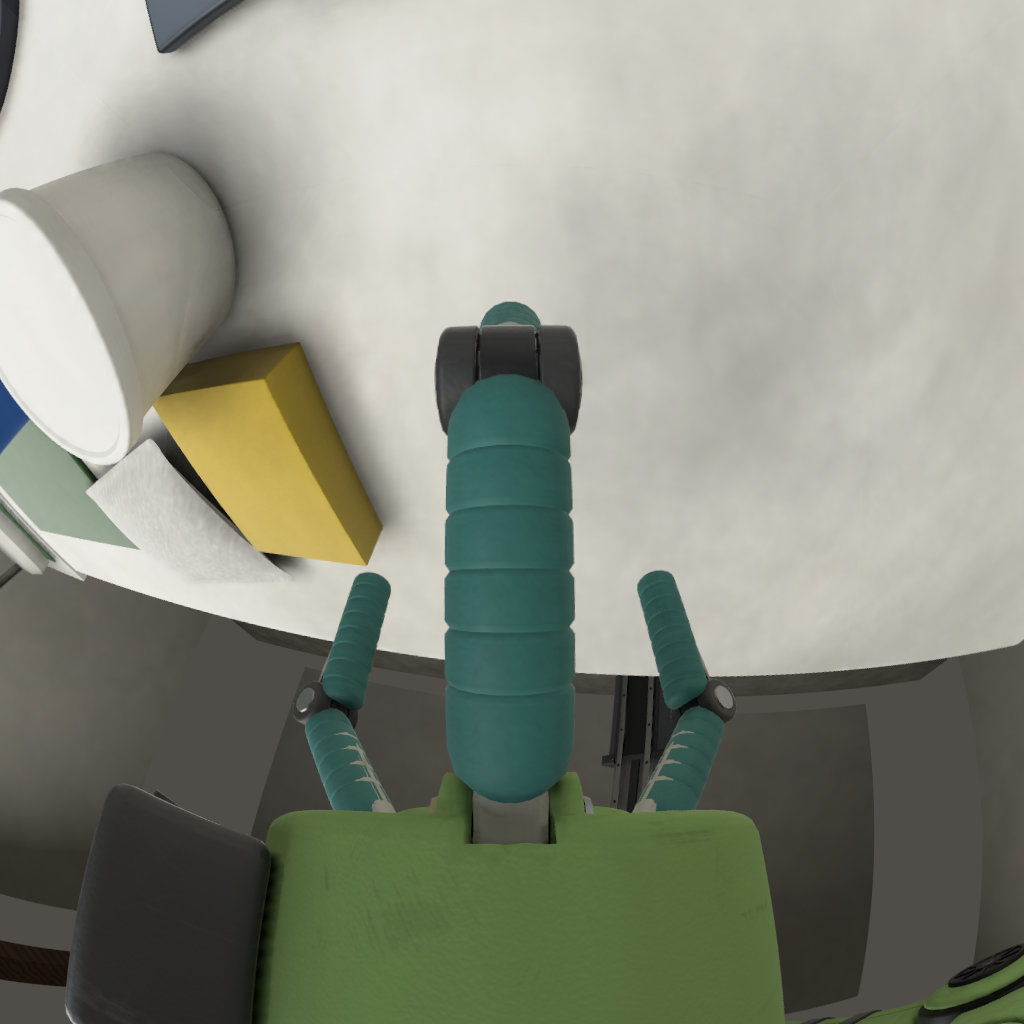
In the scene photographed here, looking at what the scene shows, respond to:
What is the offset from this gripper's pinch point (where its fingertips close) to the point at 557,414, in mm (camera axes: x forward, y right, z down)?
(-87, 4, -12)

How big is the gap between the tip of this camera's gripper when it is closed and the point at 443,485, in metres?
0.103

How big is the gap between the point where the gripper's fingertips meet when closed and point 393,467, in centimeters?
11.3

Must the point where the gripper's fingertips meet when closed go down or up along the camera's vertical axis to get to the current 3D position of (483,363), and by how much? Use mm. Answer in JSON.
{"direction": "up", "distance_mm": 18}

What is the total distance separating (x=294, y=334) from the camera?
0.549ft

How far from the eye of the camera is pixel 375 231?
0.129 m

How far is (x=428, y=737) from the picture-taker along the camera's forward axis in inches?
134.55

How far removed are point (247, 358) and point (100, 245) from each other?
96mm

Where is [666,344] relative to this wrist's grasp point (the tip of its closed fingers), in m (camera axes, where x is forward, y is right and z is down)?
(0.014, 0.056, -0.063)

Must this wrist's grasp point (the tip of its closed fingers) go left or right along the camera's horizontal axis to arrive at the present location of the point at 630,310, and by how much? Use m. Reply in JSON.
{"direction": "right", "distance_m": 0.041}

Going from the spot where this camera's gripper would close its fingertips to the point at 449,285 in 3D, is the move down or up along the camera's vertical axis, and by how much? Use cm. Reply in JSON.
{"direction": "up", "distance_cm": 8.4}

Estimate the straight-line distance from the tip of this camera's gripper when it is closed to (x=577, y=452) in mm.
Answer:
75

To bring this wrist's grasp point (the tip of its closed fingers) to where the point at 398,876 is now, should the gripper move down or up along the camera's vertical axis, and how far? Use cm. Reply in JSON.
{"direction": "down", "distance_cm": 3.2}

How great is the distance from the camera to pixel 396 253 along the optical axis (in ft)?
0.445

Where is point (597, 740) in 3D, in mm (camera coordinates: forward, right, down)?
(3189, 687, 1835)

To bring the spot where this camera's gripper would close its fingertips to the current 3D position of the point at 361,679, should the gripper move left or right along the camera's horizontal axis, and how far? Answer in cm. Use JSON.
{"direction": "left", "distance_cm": 4.4}

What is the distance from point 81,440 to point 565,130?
0.714 feet

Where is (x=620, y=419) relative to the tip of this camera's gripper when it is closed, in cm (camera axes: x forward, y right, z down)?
(4.5, 4.5, -4.1)

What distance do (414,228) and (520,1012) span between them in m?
0.179

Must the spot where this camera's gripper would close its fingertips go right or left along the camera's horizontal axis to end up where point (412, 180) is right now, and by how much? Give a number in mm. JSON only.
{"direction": "left", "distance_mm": 33}
